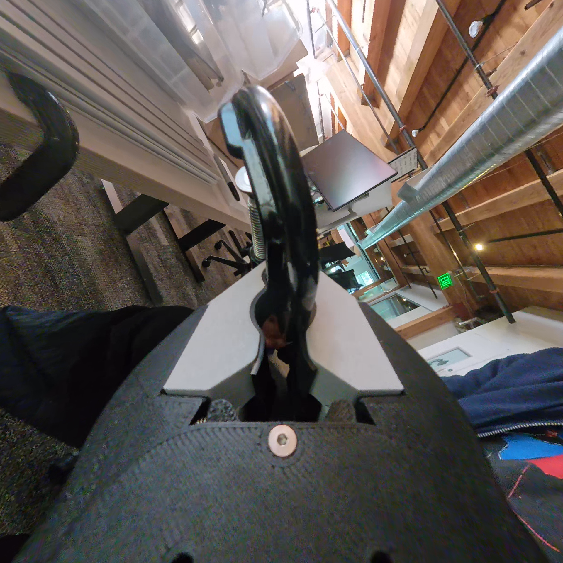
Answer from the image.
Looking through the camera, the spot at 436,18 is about 276.5 cm away.
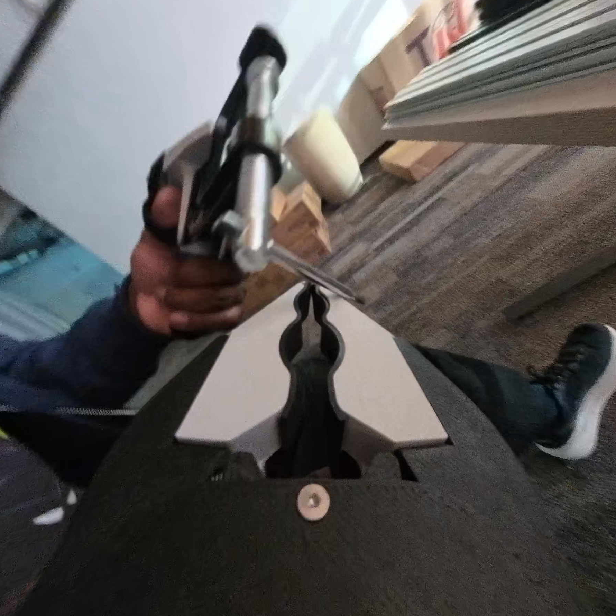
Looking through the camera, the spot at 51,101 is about 281.1 cm away.
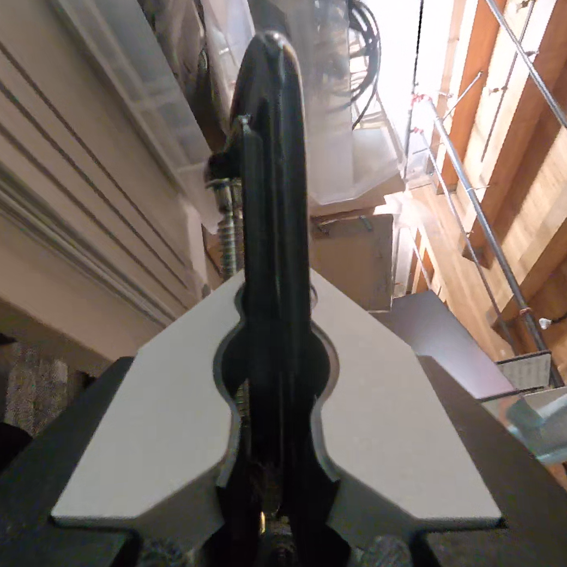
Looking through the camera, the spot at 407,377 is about 8.8 cm away.
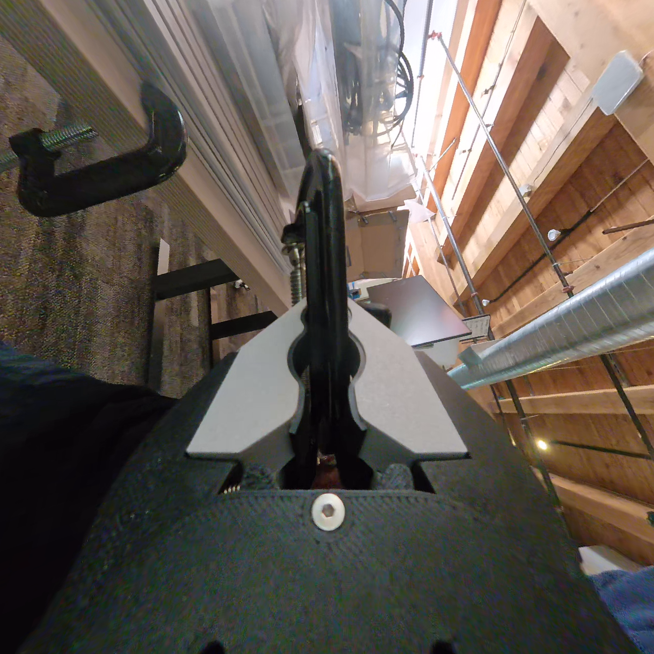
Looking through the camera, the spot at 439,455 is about 6.4 cm away.
